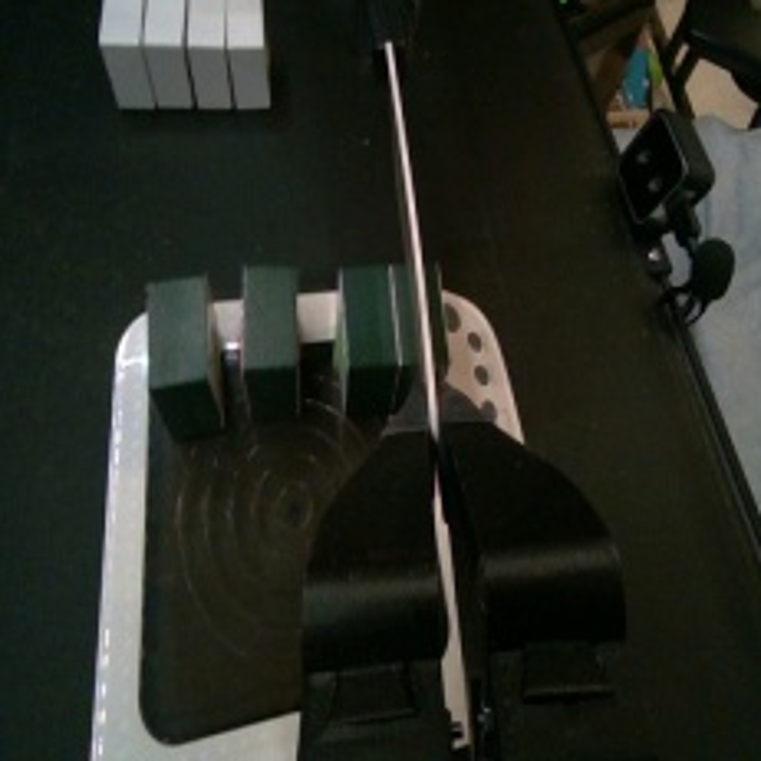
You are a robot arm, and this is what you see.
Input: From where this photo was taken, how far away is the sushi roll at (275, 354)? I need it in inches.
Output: Around 7.8 inches.
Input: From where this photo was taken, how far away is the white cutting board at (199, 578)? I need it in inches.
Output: Around 7.8 inches.
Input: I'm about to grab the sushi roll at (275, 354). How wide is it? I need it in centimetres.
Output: The sushi roll at (275, 354): about 2.0 centimetres.
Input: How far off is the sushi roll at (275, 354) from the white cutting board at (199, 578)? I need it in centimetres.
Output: Looks like 7.1 centimetres.
